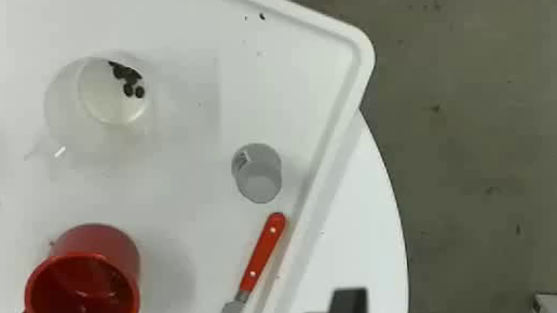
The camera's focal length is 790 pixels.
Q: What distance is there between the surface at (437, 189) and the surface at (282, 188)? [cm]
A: 85.0
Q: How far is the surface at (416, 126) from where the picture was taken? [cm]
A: 151.1
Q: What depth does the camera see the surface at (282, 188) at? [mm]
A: 761
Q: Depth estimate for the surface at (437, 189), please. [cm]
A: 155.2
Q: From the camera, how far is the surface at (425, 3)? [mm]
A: 1445
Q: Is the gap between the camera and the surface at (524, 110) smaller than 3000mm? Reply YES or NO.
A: YES
